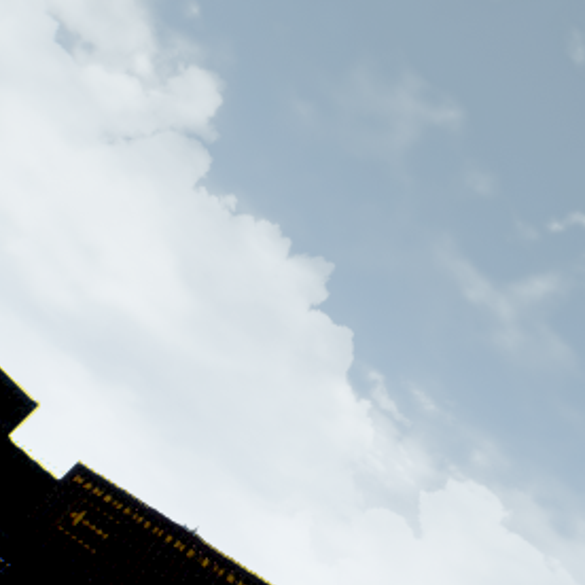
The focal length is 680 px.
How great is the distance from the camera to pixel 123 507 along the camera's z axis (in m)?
22.7

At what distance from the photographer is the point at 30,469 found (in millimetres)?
35972

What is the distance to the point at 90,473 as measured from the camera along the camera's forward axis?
939 inches

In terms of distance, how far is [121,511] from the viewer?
74.3 ft

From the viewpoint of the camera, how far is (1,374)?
58.7 ft
